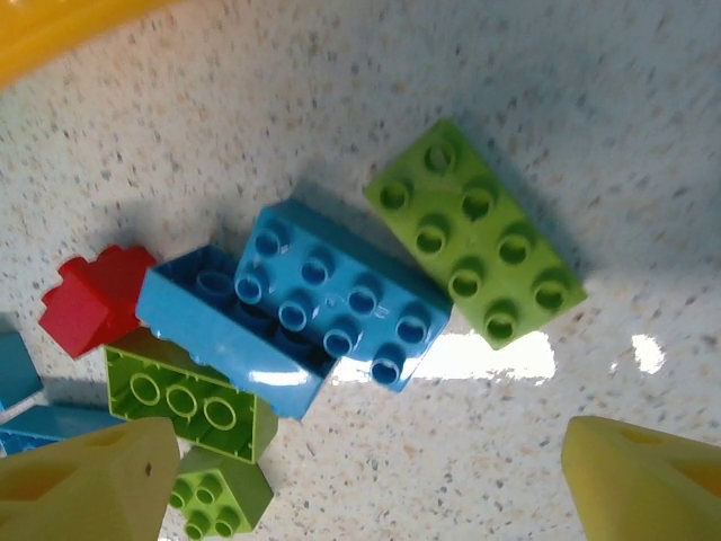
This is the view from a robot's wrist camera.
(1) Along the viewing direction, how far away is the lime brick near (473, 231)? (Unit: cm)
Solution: 12.3 cm
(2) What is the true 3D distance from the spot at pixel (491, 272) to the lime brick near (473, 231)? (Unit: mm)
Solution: 13 mm
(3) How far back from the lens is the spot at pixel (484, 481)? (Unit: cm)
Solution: 16.0 cm
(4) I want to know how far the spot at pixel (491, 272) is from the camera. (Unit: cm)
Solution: 12.5 cm
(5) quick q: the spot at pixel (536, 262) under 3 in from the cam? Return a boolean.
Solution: false
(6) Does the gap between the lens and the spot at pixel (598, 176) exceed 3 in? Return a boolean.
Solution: true
